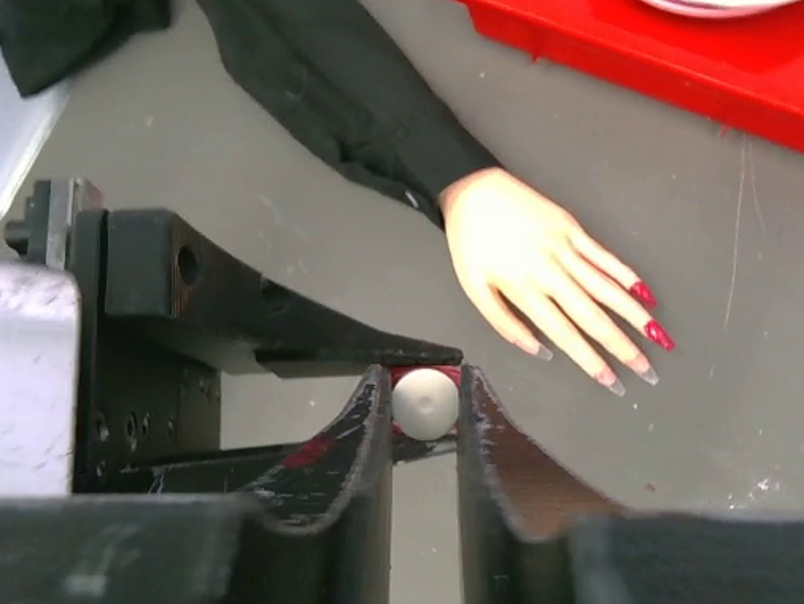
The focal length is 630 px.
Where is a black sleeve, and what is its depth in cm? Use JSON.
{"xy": [304, 46], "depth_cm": 46.2}
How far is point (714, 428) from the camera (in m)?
0.40
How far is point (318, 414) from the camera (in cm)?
44.7
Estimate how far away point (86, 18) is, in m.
0.50
